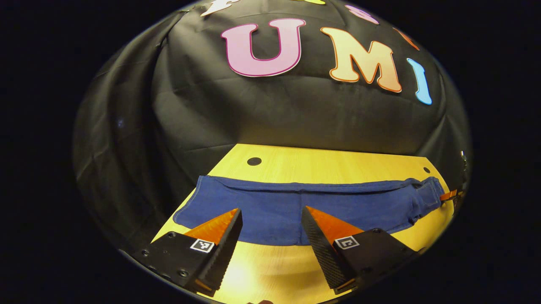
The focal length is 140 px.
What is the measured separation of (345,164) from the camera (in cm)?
43.5

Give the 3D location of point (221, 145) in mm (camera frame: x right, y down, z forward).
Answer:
(-222, -43, 579)

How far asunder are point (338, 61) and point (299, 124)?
0.308 metres

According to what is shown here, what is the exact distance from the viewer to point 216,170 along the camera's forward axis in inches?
17.37

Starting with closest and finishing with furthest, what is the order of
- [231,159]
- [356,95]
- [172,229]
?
1. [172,229]
2. [356,95]
3. [231,159]

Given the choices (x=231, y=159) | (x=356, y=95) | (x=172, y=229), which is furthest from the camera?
(x=231, y=159)

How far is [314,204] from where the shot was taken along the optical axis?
29.2 cm

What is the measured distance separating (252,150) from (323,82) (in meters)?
0.402

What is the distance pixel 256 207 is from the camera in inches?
11.49

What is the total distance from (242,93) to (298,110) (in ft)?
0.719

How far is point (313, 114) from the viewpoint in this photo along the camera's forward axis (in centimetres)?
44.6

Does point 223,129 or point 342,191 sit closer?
point 342,191

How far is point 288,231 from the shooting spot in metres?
0.233

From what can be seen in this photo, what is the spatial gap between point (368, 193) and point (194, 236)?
1.339 ft

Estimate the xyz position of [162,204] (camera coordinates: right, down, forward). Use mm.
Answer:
(-582, 313, 497)

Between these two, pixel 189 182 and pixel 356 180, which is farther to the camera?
pixel 189 182

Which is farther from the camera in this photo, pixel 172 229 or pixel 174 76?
pixel 174 76

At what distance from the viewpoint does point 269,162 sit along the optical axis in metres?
0.474

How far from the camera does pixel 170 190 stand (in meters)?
0.566

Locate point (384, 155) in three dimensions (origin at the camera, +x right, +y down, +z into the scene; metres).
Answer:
(0.528, 0.012, 0.450)

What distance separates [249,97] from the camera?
0.456m

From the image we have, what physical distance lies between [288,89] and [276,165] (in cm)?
30.5

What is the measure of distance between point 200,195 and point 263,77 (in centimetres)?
47.5
